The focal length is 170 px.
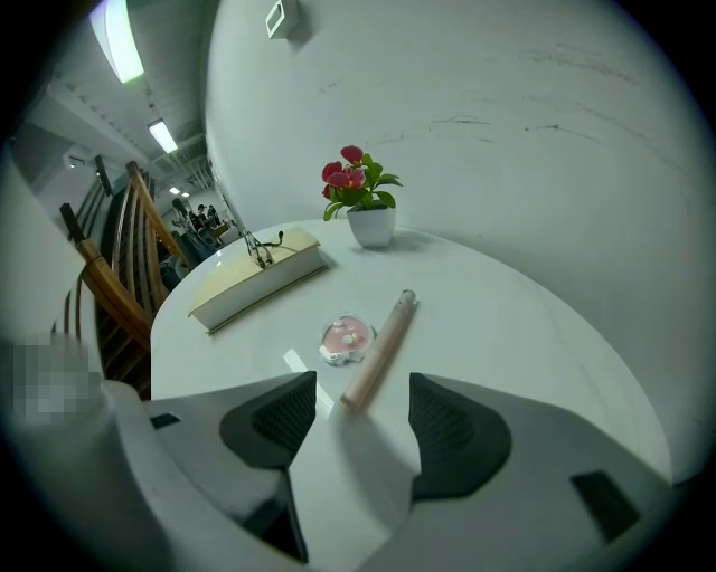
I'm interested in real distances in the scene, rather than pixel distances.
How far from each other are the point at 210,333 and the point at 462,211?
1.440 ft

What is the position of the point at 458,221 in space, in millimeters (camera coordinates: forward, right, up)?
(236, 158, 110)

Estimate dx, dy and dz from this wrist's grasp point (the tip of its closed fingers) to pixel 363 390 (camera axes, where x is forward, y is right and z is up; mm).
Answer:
(10, 10, -23)

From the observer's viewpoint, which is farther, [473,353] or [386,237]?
[386,237]

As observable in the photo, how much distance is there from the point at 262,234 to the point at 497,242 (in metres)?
0.687

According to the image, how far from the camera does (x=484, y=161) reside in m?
0.156

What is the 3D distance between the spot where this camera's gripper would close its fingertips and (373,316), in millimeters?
80

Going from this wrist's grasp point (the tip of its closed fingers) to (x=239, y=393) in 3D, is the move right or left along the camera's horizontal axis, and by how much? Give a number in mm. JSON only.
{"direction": "left", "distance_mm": 45}

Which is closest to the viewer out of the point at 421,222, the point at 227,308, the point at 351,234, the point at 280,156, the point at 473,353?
the point at 473,353

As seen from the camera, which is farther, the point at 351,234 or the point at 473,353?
the point at 351,234

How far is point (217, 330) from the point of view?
0.217 m

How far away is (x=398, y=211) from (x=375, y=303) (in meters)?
0.218

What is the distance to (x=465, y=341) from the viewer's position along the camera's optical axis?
0.439 ft

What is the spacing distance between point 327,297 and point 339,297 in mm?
18

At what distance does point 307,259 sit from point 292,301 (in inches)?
2.66

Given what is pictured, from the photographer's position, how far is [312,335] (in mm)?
177

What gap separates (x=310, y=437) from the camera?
0.334 ft

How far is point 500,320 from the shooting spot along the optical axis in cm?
13.8

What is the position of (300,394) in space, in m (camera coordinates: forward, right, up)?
(0.079, -0.031, -0.056)

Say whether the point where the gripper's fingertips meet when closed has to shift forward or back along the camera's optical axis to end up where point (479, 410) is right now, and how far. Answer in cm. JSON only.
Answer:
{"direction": "back", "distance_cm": 6.1}

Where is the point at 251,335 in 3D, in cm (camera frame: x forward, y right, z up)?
(19.5, -14.1, -5.9)

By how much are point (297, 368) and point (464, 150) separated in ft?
1.096

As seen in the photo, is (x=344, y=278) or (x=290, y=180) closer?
(x=344, y=278)

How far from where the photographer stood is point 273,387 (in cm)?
6.9

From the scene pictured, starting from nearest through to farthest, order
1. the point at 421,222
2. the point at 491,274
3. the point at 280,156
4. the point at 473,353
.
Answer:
the point at 473,353 < the point at 491,274 < the point at 421,222 < the point at 280,156

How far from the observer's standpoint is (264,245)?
283 mm

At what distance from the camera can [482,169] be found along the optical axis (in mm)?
165
